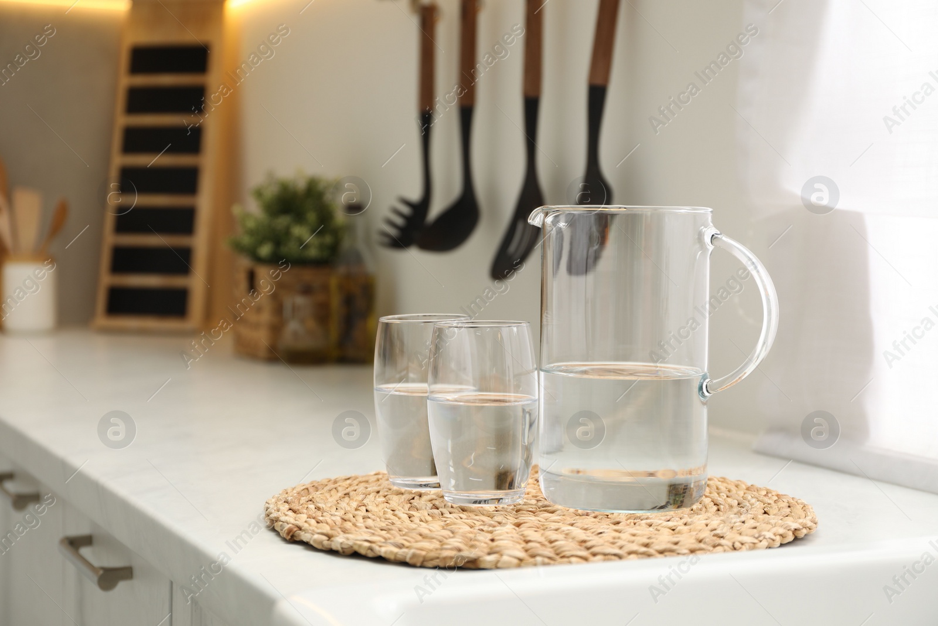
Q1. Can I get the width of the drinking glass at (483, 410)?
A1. 74 millimetres

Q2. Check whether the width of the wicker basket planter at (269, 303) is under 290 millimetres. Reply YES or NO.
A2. YES

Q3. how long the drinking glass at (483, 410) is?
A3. 124 millimetres

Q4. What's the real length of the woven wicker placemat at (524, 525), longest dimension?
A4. 370 millimetres

